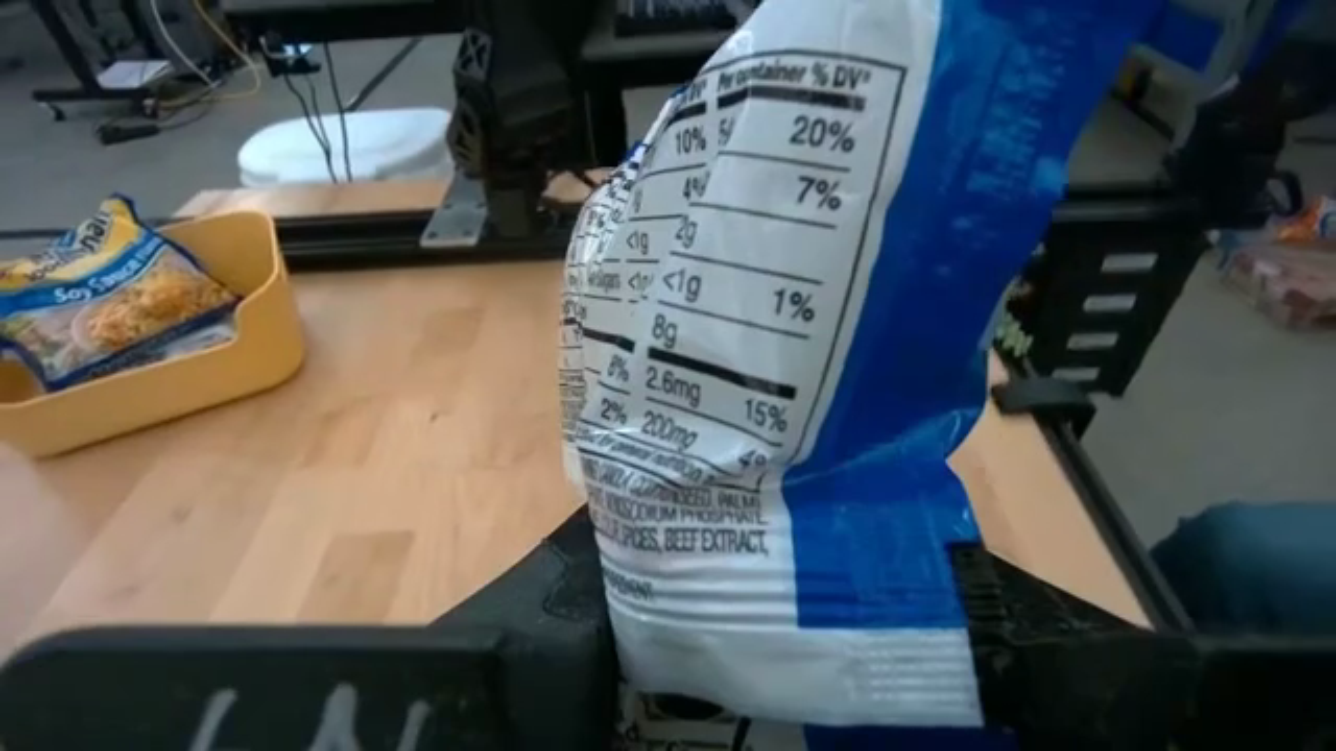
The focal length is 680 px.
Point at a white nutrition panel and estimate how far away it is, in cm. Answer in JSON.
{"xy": [773, 376], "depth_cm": 6.5}
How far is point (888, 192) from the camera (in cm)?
6.0
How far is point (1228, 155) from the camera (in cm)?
54.2
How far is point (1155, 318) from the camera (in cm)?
61.8
